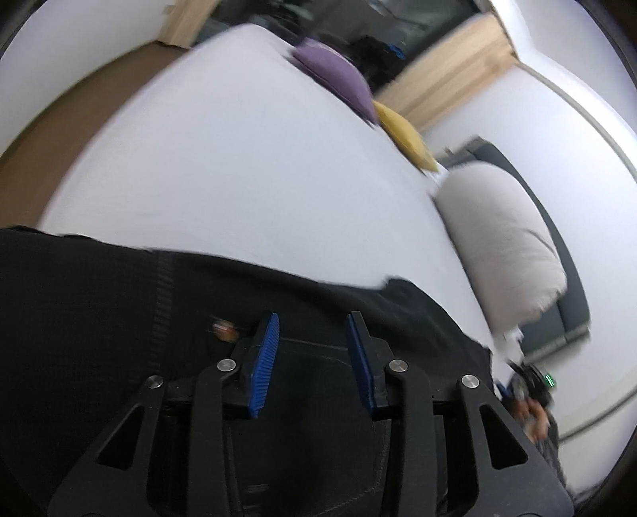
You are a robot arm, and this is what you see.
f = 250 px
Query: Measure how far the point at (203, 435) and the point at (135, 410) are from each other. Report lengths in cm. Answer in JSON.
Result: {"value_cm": 2.7}
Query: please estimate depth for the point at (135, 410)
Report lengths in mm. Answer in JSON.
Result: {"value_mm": 50}
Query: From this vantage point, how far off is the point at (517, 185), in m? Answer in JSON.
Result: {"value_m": 0.724}
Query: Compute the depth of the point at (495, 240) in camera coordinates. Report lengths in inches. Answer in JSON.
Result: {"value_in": 28.1}
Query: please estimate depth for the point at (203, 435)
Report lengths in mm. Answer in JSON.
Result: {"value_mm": 46}
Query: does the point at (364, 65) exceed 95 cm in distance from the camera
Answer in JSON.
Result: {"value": true}
